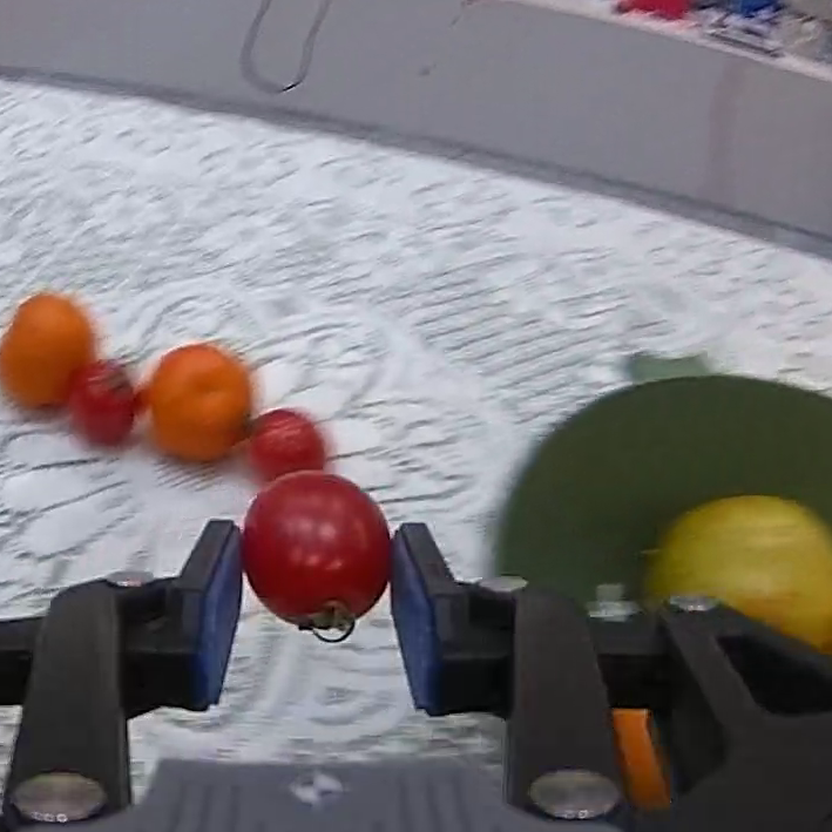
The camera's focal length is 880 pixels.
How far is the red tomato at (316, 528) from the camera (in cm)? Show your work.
True span ≈ 2.7 cm
Opposite edges: (316, 472), (316, 627)
Span in the image = 627 − 472 = 155 px
Depth = focal length × true span / span in the image = 880 × 2.7 / 155 = 15.3 cm
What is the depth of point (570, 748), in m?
0.064
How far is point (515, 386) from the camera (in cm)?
38.9
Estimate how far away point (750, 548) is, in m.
0.238
